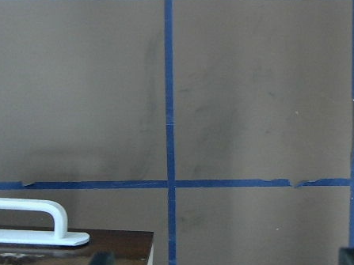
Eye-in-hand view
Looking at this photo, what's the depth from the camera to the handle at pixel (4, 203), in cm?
32.8 cm.

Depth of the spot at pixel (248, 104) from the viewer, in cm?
46.2 cm.

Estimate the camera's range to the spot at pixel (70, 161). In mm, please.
478 mm.

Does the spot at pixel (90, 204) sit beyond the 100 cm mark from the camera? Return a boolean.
False

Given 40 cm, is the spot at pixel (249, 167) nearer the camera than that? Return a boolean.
False

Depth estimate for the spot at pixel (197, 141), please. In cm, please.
46.9 cm.

